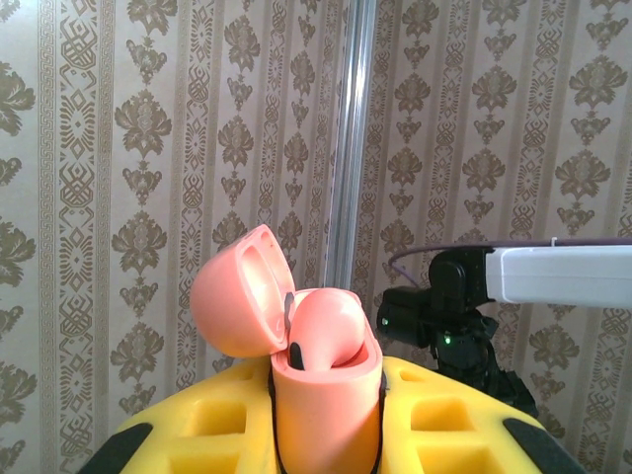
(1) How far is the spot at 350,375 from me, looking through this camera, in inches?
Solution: 2.5 inches or so.
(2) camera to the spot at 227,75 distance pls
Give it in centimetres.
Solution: It's about 51.7 centimetres away.
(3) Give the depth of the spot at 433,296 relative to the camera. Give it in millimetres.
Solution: It's 447 millimetres away.
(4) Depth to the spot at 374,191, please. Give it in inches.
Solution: It's about 30.0 inches away.
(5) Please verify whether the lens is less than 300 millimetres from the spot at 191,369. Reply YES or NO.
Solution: NO
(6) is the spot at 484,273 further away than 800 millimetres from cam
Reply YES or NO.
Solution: NO
